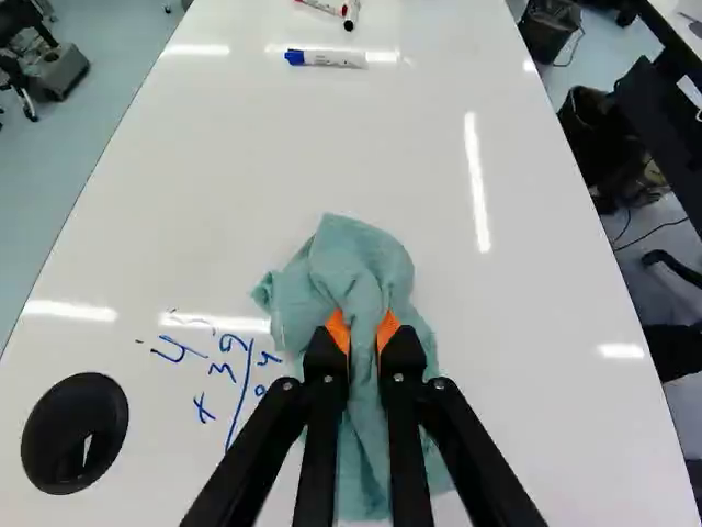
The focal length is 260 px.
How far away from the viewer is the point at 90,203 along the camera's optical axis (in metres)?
0.29

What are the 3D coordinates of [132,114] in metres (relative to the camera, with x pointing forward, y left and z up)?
(0.346, 0.311, 0.217)

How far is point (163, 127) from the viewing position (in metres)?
0.34

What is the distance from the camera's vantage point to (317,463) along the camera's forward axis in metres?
0.09

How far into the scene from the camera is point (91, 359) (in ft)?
0.74

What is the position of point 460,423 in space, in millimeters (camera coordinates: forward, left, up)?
(105, -40, -60)

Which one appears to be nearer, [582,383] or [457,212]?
[582,383]

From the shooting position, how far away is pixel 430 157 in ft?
1.08

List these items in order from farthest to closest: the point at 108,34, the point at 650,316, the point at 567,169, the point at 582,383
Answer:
the point at 108,34
the point at 650,316
the point at 567,169
the point at 582,383

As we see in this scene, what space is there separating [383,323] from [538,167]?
322mm

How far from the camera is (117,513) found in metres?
0.18

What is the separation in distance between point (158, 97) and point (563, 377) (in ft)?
1.94

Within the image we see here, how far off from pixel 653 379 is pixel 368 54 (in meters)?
0.54

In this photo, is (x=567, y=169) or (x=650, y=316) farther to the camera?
(x=650, y=316)

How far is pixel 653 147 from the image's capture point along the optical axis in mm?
598

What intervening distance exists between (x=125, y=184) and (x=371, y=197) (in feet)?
0.94

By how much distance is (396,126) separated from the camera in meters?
0.35

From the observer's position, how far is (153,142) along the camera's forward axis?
0.33 meters

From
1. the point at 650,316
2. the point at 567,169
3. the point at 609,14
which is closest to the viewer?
the point at 567,169

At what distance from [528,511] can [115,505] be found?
275 millimetres

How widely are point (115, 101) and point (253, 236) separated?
1927mm

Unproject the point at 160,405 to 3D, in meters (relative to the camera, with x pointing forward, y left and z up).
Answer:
(0.212, 0.165, -0.107)

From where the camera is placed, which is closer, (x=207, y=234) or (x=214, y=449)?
(x=214, y=449)
